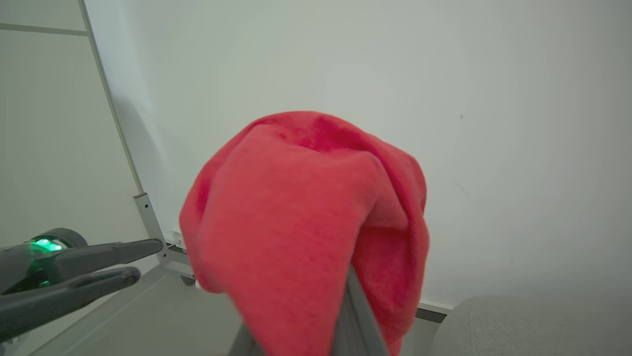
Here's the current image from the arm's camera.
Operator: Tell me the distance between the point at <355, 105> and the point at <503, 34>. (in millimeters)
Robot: Approx. 271 mm
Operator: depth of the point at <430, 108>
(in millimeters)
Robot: Approx. 460 mm
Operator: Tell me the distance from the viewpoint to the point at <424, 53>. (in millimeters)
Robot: Approx. 425 mm
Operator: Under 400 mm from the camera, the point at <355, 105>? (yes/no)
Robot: No
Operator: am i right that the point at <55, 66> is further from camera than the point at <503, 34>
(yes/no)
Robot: Yes
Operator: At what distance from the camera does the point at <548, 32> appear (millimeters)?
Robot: Approx. 349 mm
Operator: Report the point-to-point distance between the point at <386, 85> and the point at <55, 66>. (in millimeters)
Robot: Approx. 691 mm
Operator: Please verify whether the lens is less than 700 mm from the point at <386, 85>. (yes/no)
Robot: Yes
